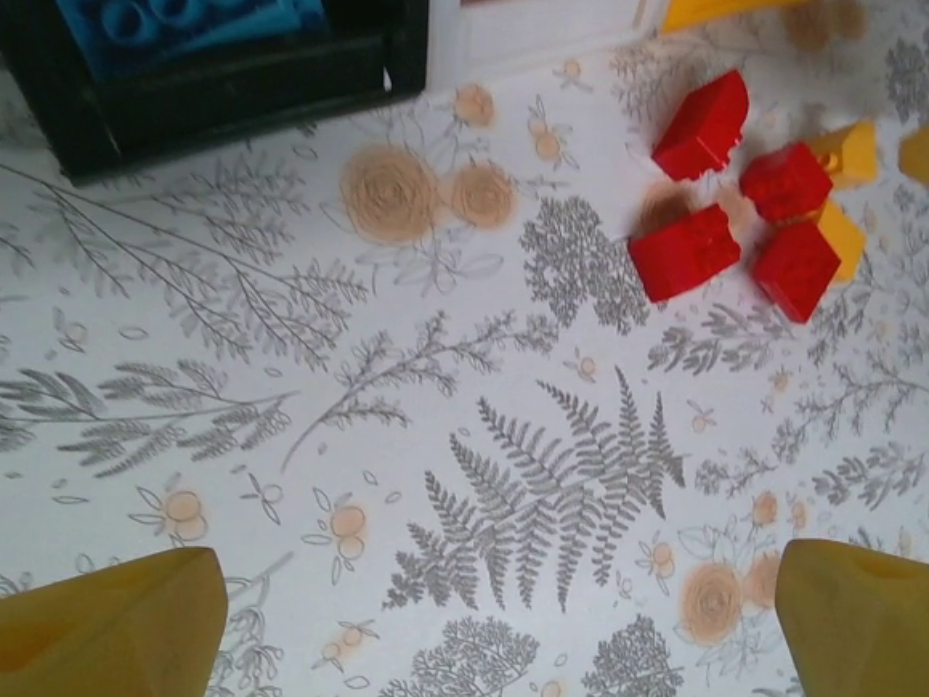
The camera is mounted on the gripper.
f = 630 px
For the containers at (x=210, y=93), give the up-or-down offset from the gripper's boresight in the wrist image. Up by 5.8 centimetres
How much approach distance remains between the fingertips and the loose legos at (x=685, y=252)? ~21.4 centimetres
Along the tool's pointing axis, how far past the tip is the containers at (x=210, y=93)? ~13.2 centimetres
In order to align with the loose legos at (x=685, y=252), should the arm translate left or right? Right
